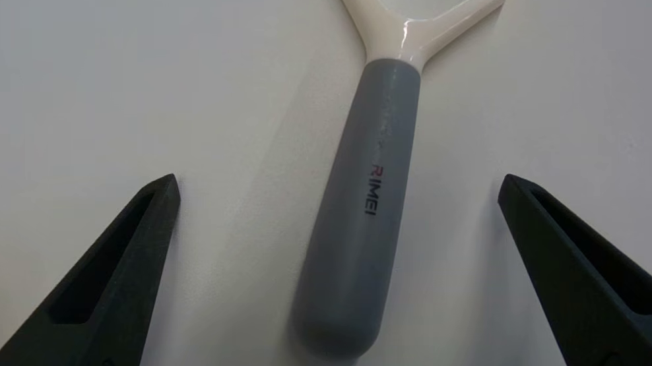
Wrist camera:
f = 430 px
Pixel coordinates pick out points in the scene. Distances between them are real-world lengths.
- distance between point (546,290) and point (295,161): 7.7 cm
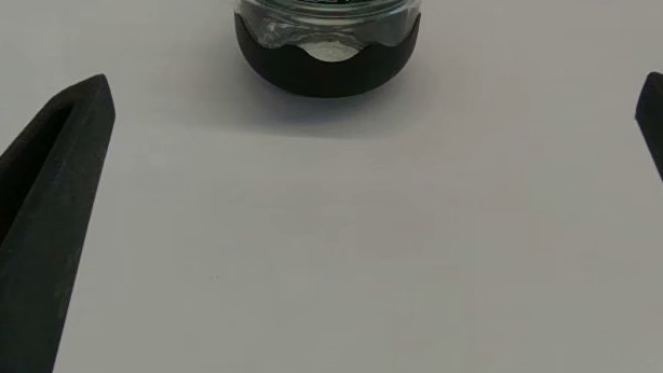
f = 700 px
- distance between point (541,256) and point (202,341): 11.1 cm
